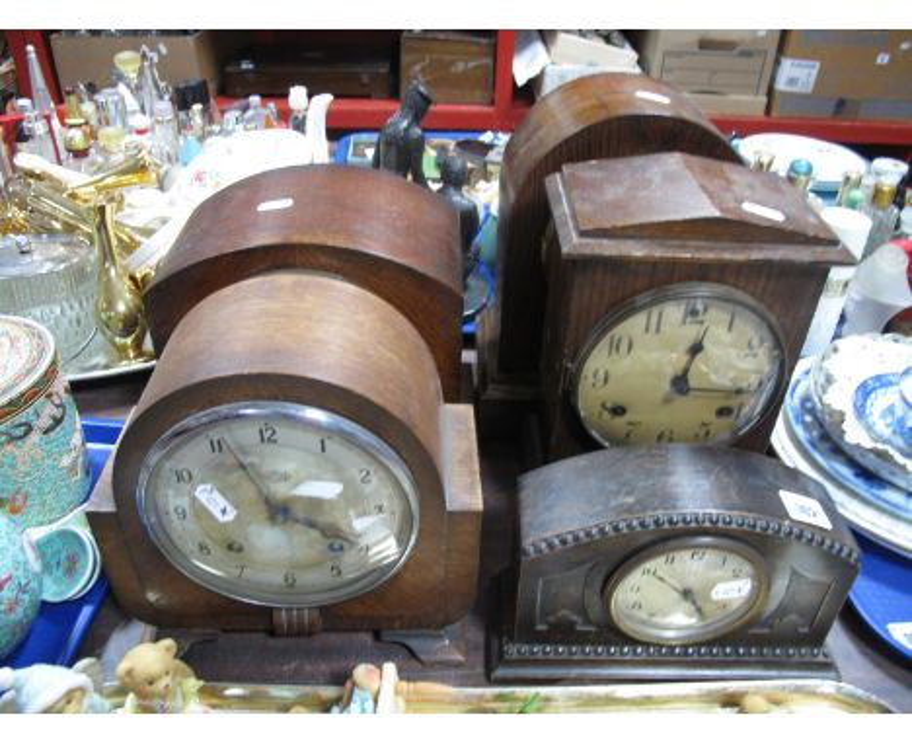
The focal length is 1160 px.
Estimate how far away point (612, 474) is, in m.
0.849
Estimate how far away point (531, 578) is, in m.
0.831
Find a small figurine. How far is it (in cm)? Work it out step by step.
Location: (460, 203)
Edges: (449, 151), (466, 283)
Apparent size = √((466 - 449)² + (283 - 151)²) = 133 px
Physical size ≈ 12.6 cm
Depth = focal length × physical size / apparent size = 1160 × 12.6 / 133 = 109.9 cm
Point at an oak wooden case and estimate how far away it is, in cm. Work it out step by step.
Location: (332, 377)
Edges: (141, 404), (480, 490)
Apparent size = √((480 - 141)² + (490 - 404)²) = 350 px
Physical size ≈ 23.9 cm
Depth = focal length × physical size / apparent size = 1160 × 23.9 / 350 = 79.2 cm
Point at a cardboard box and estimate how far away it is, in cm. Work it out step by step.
Location: (164, 43)
Edges: (55, 57), (242, 43)
Apparent size = √((242 - 55)² + (57 - 43)²) = 188 px
Physical size ≈ 31.5 cm
Depth = focal length × physical size / apparent size = 1160 × 31.5 / 188 = 194.4 cm
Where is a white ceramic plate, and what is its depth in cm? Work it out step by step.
Location: (807, 151)
Edges: (741, 141), (866, 170)
Apparent size = √((866 - 741)² + (170 - 141)²) = 128 px
Physical size ≈ 16.7 cm
Depth = focal length × physical size / apparent size = 1160 × 16.7 / 128 = 151.3 cm
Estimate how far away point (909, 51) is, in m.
1.893
